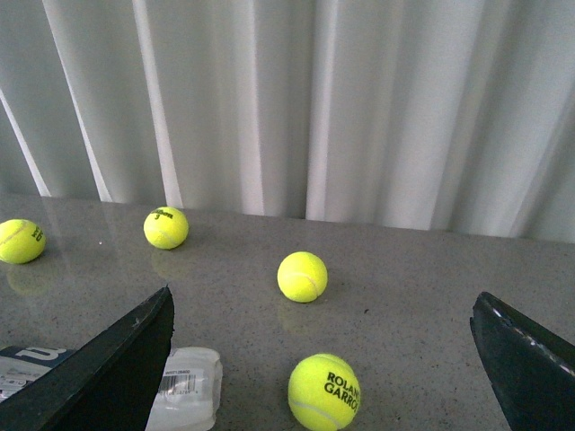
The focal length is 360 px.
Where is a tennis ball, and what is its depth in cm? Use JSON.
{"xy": [324, 392], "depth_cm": 30.6}
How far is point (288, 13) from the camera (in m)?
0.52
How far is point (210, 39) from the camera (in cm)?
57.0
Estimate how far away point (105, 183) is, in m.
0.70
